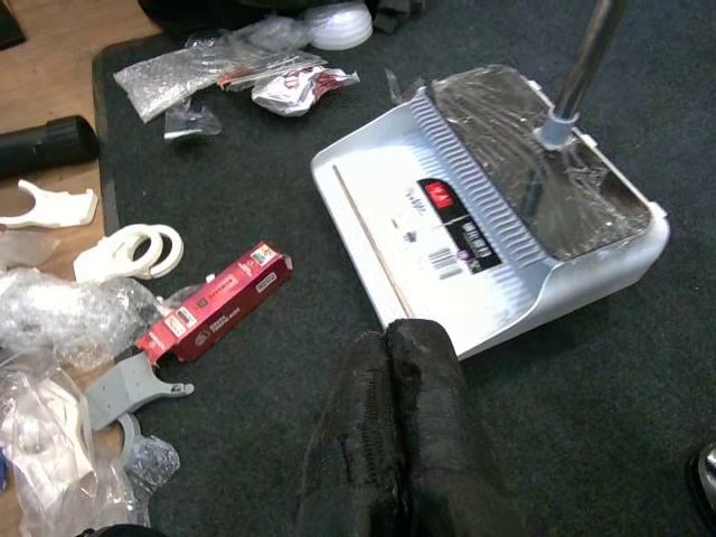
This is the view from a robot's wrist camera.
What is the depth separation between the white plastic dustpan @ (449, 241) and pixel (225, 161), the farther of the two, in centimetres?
~13.1 cm
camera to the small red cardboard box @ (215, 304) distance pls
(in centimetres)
~38.1 cm
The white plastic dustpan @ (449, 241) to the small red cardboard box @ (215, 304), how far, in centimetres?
~20.4 cm
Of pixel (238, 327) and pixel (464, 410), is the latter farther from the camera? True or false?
false
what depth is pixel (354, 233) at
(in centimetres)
~41.0 cm
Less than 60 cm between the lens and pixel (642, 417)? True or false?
true
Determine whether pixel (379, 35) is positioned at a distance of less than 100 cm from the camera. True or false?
true
